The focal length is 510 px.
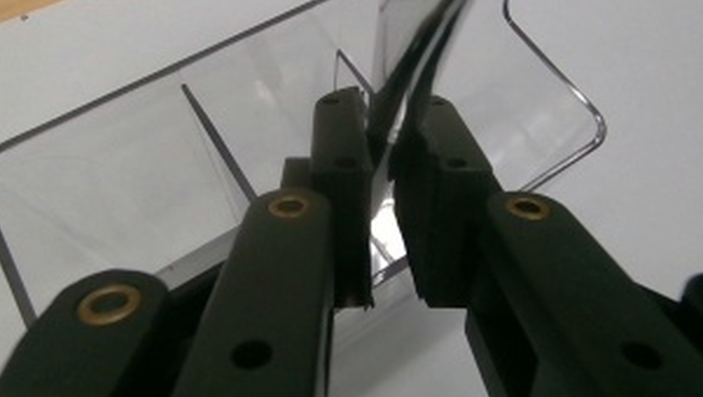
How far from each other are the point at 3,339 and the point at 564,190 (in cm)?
22.1

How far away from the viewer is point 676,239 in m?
0.208

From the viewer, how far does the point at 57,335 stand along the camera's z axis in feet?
0.192

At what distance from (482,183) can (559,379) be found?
38 millimetres

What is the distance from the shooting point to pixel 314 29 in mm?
121

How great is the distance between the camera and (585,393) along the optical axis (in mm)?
53

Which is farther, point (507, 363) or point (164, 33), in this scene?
point (164, 33)

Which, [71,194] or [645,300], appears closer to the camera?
[645,300]

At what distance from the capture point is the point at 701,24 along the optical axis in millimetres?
253

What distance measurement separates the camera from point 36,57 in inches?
8.72

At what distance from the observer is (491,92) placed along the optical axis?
0.229m

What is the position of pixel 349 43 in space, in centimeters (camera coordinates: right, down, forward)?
(-0.1, -4.2, 13.5)

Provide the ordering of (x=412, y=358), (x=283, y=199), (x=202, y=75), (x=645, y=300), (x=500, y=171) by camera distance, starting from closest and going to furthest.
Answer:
(x=645, y=300)
(x=283, y=199)
(x=202, y=75)
(x=412, y=358)
(x=500, y=171)

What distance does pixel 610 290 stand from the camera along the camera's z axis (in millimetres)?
63

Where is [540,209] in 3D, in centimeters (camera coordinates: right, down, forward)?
(3.0, 0.2, 8.1)

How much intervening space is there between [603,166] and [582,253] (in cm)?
16.8

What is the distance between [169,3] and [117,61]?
1.53 inches
